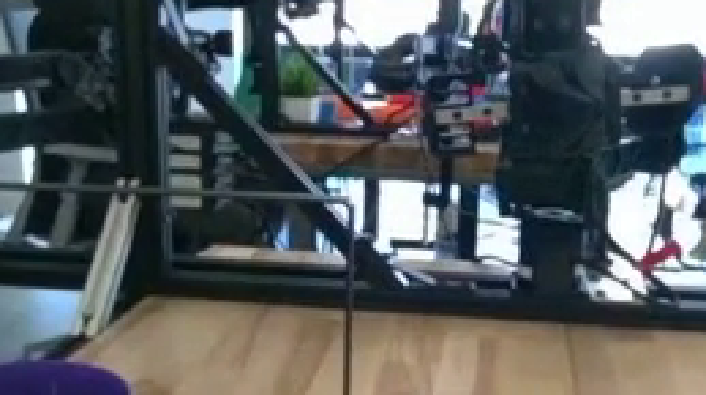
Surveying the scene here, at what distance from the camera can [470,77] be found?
66.68 inches

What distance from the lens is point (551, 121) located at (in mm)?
642

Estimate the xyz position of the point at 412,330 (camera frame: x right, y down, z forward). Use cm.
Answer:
(5.0, 11.2, 73.1)

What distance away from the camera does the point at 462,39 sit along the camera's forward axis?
1.735 metres

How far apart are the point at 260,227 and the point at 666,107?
482mm

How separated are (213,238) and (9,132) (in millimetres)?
233

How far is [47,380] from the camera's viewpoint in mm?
480

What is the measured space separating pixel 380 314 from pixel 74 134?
42.6cm

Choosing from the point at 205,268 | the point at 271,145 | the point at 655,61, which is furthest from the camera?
the point at 205,268

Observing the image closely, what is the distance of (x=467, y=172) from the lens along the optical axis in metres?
1.756

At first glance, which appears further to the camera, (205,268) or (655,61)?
(205,268)

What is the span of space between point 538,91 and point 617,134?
0.063 meters

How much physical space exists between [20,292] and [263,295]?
24.8 cm

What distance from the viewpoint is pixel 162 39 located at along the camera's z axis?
2.515 ft

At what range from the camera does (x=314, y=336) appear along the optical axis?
711 millimetres

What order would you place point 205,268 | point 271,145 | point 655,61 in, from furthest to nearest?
1. point 205,268
2. point 271,145
3. point 655,61

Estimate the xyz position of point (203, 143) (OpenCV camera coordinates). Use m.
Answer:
(-0.144, -0.050, 0.872)

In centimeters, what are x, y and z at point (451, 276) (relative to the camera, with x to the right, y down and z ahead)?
(9.2, 7.5, 82.5)

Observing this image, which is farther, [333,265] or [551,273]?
[333,265]

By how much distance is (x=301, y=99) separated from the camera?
2.009 m

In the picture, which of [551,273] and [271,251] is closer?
[551,273]

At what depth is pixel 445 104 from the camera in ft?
5.586
